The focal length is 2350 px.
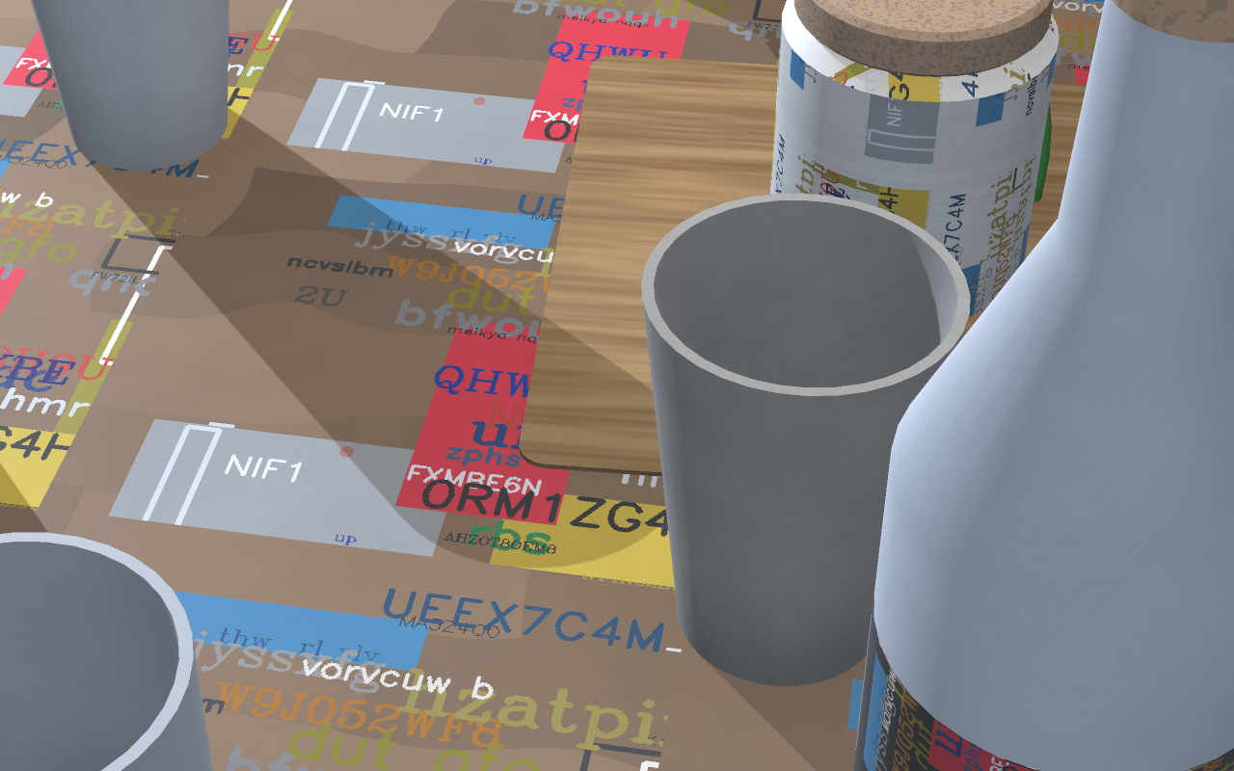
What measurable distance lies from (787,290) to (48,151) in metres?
0.31

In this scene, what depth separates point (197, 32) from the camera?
2.525 feet

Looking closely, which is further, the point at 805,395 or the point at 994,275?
the point at 994,275

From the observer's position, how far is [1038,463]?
1.243 feet

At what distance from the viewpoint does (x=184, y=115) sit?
78.8 cm

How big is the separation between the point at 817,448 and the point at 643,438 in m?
0.15

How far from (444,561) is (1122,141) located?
0.34 m

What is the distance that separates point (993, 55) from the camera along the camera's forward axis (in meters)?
0.67

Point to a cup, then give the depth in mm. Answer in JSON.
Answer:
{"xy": [788, 452], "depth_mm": 555}

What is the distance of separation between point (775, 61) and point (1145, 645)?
0.50 m

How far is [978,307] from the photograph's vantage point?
0.73m

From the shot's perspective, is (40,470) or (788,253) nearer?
(788,253)

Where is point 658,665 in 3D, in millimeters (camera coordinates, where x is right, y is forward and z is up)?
(11, 627, -75)

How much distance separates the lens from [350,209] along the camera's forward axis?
78.2 cm

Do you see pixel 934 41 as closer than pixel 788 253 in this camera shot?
No

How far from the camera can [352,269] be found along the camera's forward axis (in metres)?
0.76

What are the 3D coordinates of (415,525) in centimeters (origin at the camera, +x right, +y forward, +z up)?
(-5.7, 66.7, -4.0)

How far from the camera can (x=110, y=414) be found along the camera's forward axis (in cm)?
70.2
